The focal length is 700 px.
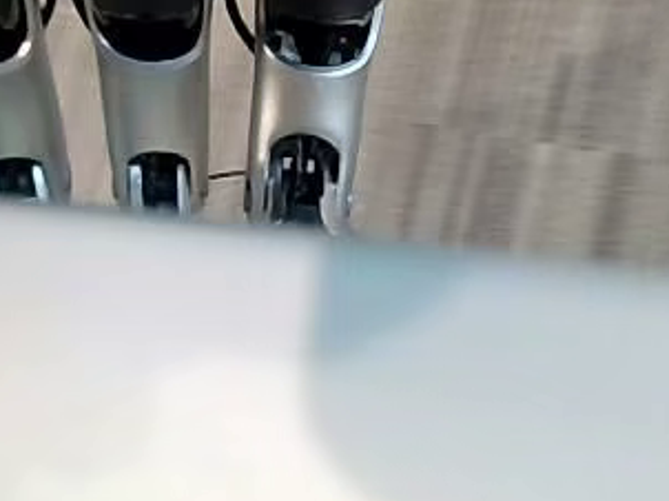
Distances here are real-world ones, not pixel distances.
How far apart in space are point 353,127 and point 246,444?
7.5 cm

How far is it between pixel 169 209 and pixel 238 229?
0.08m

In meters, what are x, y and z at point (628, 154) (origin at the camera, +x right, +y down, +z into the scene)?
(0.295, -0.097, 0.700)

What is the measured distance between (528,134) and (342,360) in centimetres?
76.0

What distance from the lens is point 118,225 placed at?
6.7 cm

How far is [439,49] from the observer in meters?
0.86

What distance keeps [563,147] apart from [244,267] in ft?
2.42

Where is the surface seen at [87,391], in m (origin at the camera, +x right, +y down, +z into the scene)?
(-0.022, 0.012, 0.063)

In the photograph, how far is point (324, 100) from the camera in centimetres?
11.5

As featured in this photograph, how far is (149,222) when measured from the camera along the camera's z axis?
2.68 inches

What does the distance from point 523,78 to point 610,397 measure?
77.7cm

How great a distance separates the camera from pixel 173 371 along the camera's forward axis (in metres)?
0.06

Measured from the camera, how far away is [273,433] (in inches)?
2.30

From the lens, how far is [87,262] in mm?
66

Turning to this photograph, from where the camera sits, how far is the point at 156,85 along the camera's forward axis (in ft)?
0.40

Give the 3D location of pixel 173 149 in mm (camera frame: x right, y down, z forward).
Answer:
(-31, -19, 133)

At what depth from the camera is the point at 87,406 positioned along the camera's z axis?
0.06 metres
